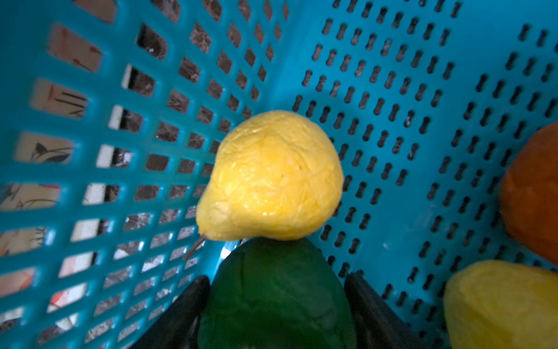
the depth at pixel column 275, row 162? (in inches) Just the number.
2.9
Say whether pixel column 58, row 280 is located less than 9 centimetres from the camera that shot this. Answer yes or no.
Yes.
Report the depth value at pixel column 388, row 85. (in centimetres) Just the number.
11.4
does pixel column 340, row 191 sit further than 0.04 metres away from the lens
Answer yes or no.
Yes.
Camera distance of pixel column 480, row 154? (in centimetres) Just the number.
10.7
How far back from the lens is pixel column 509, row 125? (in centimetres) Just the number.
10.5
